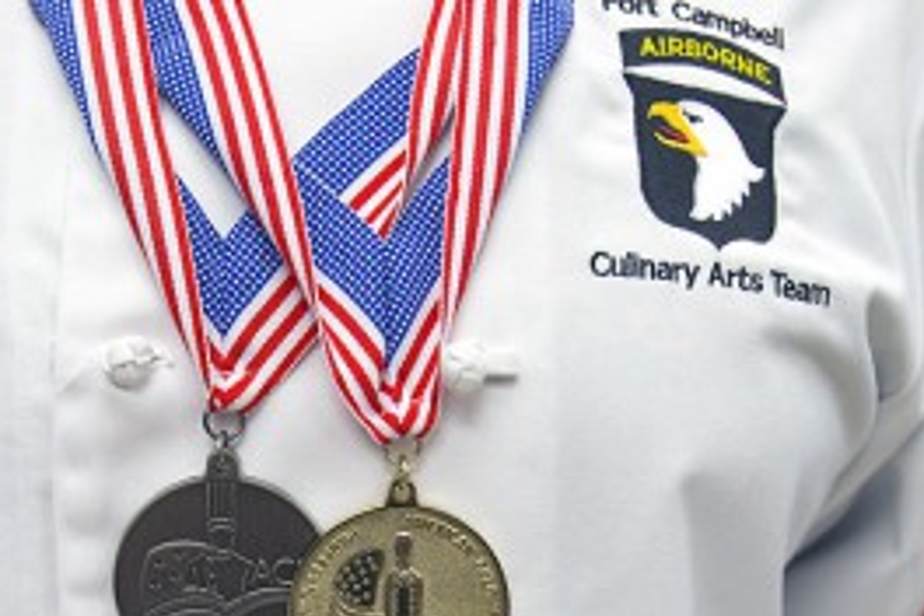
Distance of the gold medal seen at (400, 607) from the lens (centimeters)? 67.9
depth from camera for the silver medal seen at (215, 579)
I need it in centimeters. 67.5
Please report the distance between the lens and the screaming eagle emblem seen at (705, 131). I need it in centimeters. 71.4
Give an estimate of the distance between the silver medal seen at (215, 579) and the gold medal seen at (400, 607). I need it in centimeters. 5.8
Quick check: how far is point (488, 1) from the screaming eagle emblem seen at (705, 131) (centimeters)? 8.4
From this vantage point, how far off is point (414, 292) (centimeters)? 67.3
